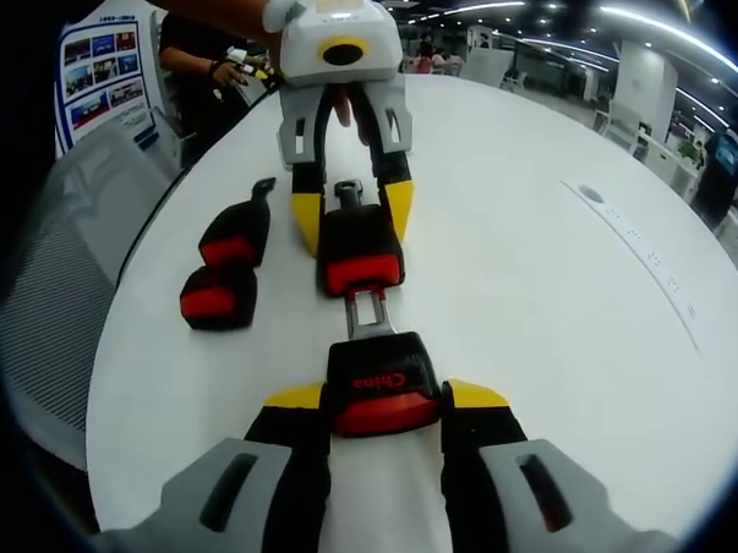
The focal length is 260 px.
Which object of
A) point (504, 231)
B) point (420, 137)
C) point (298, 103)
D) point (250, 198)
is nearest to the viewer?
point (298, 103)

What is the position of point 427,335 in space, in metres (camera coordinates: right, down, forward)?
(0.034, 0.034, 0.143)

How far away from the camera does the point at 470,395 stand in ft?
0.29

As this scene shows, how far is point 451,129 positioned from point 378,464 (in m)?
0.48

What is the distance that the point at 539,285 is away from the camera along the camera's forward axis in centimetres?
15.8

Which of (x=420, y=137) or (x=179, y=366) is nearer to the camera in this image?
(x=179, y=366)

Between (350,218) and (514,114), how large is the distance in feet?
2.24

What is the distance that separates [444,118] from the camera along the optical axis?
451 mm

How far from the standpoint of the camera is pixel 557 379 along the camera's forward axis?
0.11m

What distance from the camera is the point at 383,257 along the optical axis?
0.15m

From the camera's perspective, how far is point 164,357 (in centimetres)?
13.8

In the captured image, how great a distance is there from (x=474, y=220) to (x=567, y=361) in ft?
0.46

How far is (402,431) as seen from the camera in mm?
101

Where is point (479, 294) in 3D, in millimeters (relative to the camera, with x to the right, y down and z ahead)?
(72, 12, 159)

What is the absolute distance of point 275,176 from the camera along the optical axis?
29.8 centimetres

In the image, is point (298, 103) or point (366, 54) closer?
point (366, 54)

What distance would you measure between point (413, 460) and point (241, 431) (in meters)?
0.09

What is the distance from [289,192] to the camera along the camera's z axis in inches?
10.47

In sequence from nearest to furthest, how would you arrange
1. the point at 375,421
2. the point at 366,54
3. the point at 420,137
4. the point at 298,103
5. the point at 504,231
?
1. the point at 375,421
2. the point at 366,54
3. the point at 298,103
4. the point at 504,231
5. the point at 420,137

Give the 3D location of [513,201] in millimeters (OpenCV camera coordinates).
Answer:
(149, -78, 230)

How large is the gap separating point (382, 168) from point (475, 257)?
0.10 meters

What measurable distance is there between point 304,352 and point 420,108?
0.61m

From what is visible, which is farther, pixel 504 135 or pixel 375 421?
pixel 504 135
